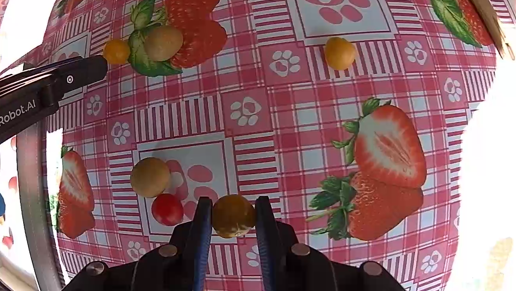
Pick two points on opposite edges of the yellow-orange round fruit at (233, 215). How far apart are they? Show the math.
True span ≈ 2.1 cm
Endpoints: (229, 194), (237, 236)
Span in the image = sqrt((237 - 229)^2 + (236 - 194)^2) = 43 px
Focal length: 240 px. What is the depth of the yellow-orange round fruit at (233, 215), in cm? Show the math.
Distance = focal length * true span / span in the image = 240 * 2.1 / 43 = 11.7 cm
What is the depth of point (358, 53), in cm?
13.4
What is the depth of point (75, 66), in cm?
12.0
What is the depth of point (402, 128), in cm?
12.6
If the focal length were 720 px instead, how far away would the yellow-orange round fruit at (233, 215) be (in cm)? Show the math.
Distance = focal length * true span / span in the image = 720 * 2.1 / 43 = 35.2 cm
